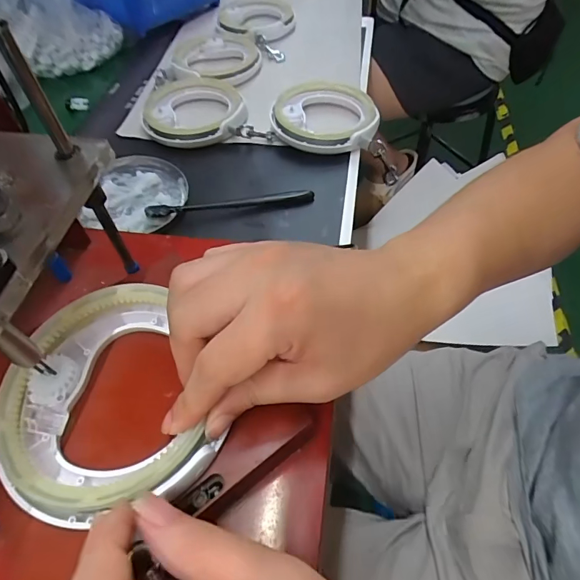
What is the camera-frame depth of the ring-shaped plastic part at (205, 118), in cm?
52.2
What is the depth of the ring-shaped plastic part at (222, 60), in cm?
60.3
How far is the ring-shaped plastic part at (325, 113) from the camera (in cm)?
50.7
